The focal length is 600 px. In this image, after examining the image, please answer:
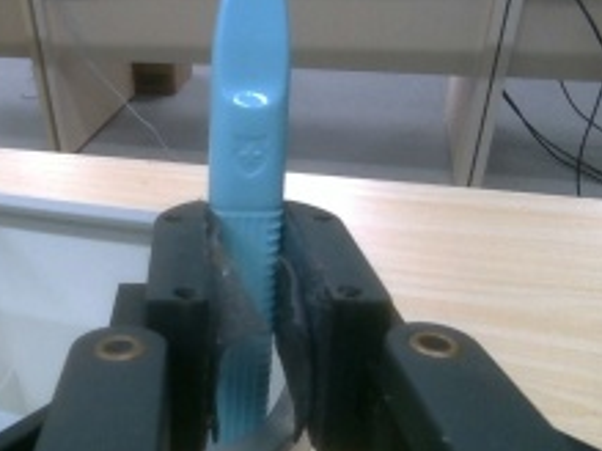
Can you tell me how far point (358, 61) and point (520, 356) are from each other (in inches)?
48.60

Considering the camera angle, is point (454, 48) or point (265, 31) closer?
point (265, 31)

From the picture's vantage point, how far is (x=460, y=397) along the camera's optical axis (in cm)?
6.5

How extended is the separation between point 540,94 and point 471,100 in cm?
54.9

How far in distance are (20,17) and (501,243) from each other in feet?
5.035

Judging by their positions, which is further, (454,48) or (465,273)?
(454,48)

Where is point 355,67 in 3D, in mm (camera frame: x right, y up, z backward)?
(123, 374, -1449)

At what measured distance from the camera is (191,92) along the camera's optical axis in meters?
2.179

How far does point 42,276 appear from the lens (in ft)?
0.575

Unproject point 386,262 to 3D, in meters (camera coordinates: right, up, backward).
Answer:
(0.044, -0.020, -0.341)

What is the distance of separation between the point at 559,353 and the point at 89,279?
0.709 feet

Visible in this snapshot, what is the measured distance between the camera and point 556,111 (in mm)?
1963

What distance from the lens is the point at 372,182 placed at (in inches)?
15.66

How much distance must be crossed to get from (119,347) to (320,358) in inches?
1.00

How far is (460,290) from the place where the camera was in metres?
0.325

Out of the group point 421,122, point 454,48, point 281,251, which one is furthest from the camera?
point 421,122

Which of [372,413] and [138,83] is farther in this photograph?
[138,83]

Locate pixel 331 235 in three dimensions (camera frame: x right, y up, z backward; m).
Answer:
(0.004, -0.001, -0.093)

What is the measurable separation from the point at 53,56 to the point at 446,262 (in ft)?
4.993

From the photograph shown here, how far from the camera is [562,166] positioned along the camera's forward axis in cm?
176.2

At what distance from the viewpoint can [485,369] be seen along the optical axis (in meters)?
0.070

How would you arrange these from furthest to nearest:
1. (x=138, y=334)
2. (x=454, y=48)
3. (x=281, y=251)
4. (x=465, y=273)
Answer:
(x=454, y=48) → (x=465, y=273) → (x=281, y=251) → (x=138, y=334)

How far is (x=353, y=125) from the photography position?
2.015 meters
